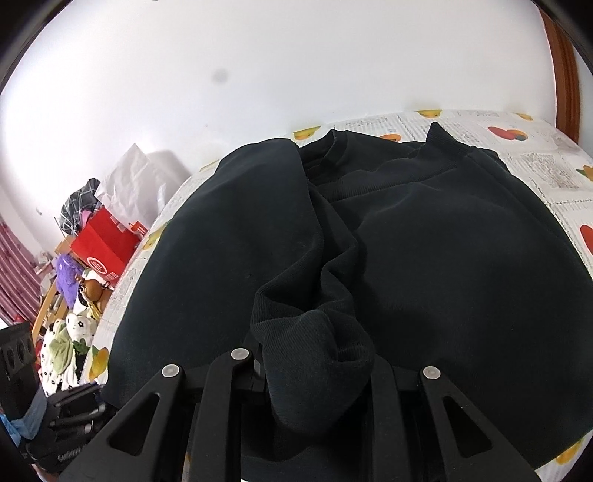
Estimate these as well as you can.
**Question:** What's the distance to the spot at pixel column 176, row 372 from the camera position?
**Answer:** I'd say 63 mm.

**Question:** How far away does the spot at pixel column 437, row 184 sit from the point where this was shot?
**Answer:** Roughly 162 mm.

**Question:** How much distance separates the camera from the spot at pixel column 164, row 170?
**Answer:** Approximately 504 mm.

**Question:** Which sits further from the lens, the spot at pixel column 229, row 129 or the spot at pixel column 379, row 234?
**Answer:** Probably the spot at pixel column 229, row 129.

